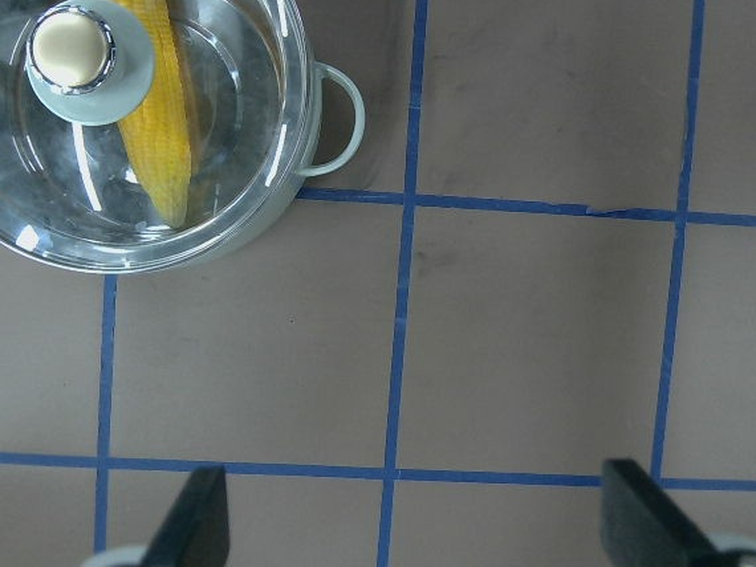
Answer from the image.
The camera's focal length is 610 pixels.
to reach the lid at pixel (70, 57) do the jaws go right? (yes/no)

No.

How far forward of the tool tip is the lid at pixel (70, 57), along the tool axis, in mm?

About 159 mm.

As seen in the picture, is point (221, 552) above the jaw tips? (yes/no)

No.

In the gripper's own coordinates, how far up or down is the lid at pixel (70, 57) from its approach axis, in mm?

Up: 140 mm.

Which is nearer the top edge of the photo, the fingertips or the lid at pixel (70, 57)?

The lid at pixel (70, 57).

